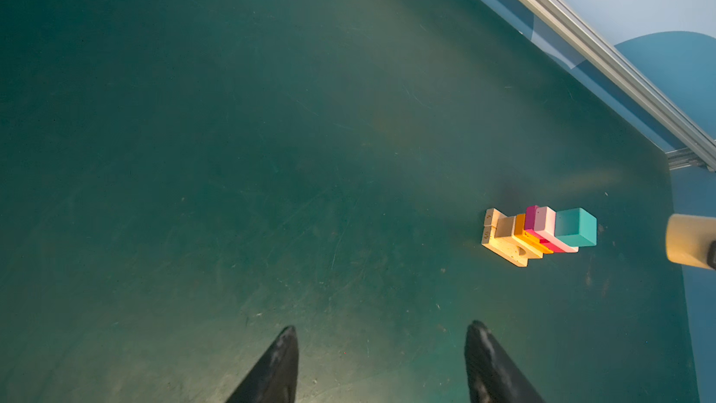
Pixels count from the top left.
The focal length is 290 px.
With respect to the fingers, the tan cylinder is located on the right.
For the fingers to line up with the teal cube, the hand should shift 210 millimetres right.
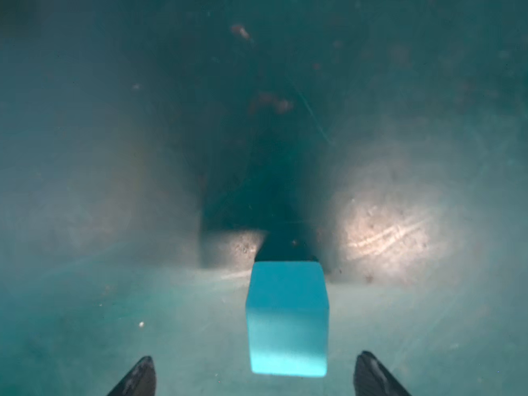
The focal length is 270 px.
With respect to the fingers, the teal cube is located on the right.
